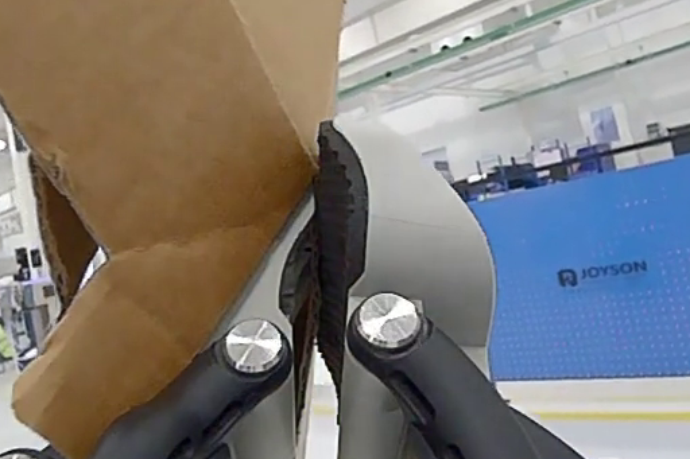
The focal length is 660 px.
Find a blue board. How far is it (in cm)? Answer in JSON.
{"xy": [656, 268], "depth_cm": 265.2}
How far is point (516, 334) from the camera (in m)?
3.048
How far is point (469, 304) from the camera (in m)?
0.097
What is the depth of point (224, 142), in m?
0.102
